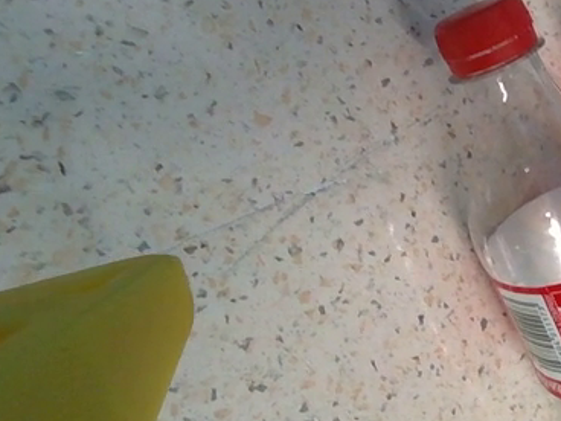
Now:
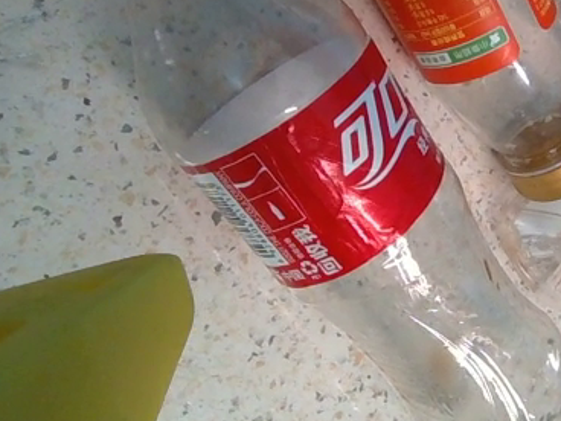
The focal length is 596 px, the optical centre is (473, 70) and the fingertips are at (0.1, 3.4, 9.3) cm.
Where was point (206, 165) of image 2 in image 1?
[539, 288]
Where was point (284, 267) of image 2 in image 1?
out of view
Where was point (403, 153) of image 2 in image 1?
out of view
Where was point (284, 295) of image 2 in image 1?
[522, 402]
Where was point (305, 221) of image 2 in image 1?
out of view
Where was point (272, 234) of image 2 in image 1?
out of view
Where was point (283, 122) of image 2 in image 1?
out of view
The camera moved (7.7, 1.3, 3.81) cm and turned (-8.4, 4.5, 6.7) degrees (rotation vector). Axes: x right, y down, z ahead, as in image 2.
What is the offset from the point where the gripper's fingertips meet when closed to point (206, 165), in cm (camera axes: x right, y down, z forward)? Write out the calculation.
Match in image 1: (539, 288)
Lens distortion: small
Without the rotation = (539, 288) rotated by (8.4, -4.5, -6.7) degrees = (509, 186)
Parallax in x = 509 − 206 = 303 px
Pixels from centre = 509 − 473 = 36 px
Depth = (focal length × move right − pixels from centre × move ahead) / parallax = (596 × 7.7 − 36 × 3.81) / 303 = (4589.2 − 137.16) / 303 = 4452.04 / 303 = 14.7 cm
Right of the camera = (x − centre x) × depth / focal length = (206 − 473) × 14.7 / 596 = -6.6 cm
Down from the camera = (y − centre y) × depth / focal length = (165 − 70) × 14.7 / 596 = 2.3 cm
From the fingertips = (right, down, depth) − fingertips = (-6.6, 2.3, 14.7) − (0.1, 3.4, 9.3) = (-6.7, -1.1, 5.4) cm
Between the fingers? no
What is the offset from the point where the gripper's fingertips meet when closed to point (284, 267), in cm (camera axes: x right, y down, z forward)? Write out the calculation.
Match in image 1: out of view, so can't triangulate
Depth ≈ 16.0 cm
Right of the camera = (x − centre x) × depth / focal length = (284 − 473) × 16.0 / 596 = -5.1 cm
Down from the camera = (y − centre y) × depth / focal length = (267 − 70) × 16.0 / 596 = 5.3 cm
From the fingertips = (right, down, depth) − fingertips = (-5.1, 5.3, 16.0) − (0.1, 3.4, 9.3) = (-5.2, 1.9, 6.7) cm
Between the fingers? no
